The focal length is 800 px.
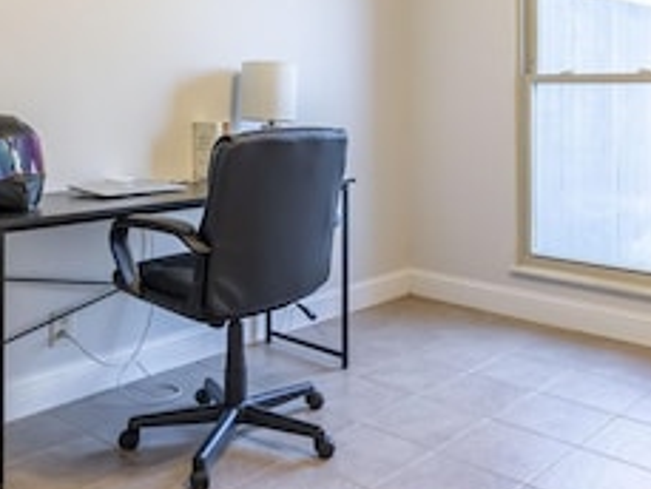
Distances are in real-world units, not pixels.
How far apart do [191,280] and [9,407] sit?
0.92m

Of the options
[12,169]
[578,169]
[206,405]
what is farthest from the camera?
[578,169]

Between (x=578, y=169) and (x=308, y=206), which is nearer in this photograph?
(x=308, y=206)

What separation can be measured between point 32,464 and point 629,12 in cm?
286

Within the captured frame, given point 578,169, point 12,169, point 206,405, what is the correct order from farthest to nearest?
point 578,169 → point 206,405 → point 12,169

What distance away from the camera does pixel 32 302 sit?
288 cm

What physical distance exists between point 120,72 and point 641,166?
221cm

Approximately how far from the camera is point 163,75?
3.11m

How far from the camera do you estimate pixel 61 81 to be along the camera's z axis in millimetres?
2809

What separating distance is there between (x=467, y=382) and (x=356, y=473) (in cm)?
81

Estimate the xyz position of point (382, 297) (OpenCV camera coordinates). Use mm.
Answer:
(308, 247, 4187)

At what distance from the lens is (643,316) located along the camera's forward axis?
3.45 m

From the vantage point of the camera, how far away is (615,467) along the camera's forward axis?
2.41 m

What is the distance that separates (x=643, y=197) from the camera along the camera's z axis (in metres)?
3.44

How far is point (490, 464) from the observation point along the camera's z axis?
245 centimetres

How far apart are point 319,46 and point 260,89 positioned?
2.04 ft

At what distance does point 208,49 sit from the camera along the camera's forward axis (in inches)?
128

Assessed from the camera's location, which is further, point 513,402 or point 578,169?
point 578,169

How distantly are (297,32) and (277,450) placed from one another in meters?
1.88

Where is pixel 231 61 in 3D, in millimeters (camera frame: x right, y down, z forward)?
(-385, -784, 3329)

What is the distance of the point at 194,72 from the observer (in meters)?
3.21

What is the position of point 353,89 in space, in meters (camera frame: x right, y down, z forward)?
(0.15, -0.78, 3.89)
